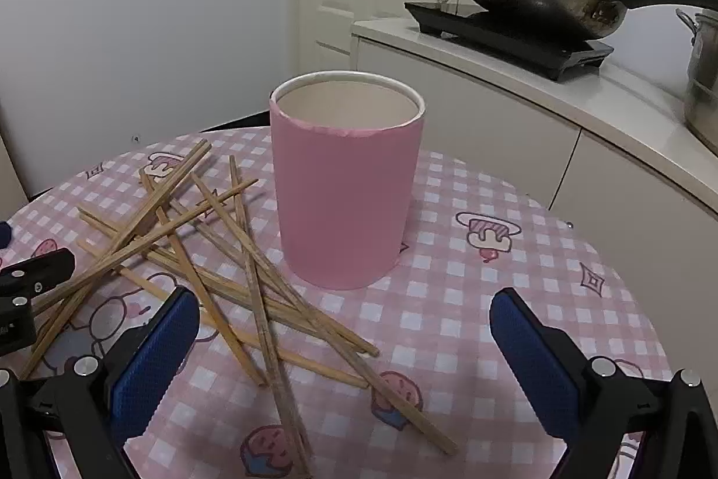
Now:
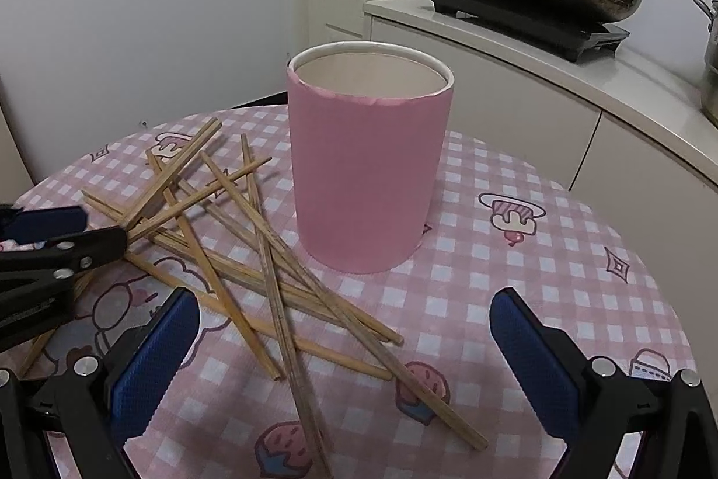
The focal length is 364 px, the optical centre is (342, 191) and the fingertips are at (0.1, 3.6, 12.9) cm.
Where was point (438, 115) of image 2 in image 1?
[409, 143]
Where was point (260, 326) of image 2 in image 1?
[246, 338]
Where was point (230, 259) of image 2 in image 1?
[218, 275]
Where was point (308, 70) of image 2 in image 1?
[289, 101]
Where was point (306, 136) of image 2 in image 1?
[287, 164]
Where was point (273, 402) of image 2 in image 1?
[257, 407]
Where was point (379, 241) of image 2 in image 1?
[357, 260]
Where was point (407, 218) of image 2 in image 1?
[383, 239]
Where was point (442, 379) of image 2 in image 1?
[415, 388]
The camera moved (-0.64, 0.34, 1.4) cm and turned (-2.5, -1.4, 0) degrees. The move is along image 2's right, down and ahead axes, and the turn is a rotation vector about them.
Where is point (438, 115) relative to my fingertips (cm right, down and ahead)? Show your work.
Same point in image 1: (409, 143)
Lens distortion: too large to triangulate
Estimated depth ≈ 15.0 cm
Right of the camera ≈ 4.1 cm
Down from the camera ≈ -3.3 cm
Offset = (right, down, depth) - fingertips = (4.1, -3.3, 15.0) - (0.1, 3.6, 12.9) = (4.0, -6.9, 2.1) cm
Between the fingers? no
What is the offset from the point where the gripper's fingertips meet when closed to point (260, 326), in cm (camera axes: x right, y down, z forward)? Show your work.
Same point in image 1: (246, 338)
Lens distortion: too large to triangulate
Estimated depth ≈ 17.1 cm
Right of the camera ≈ -4.1 cm
Down from the camera ≈ 6.8 cm
Offset = (right, down, depth) - fingertips = (-4.1, 6.8, 17.1) - (0.1, 3.6, 12.9) = (-4.2, 3.2, 4.2) cm
Between the fingers? no
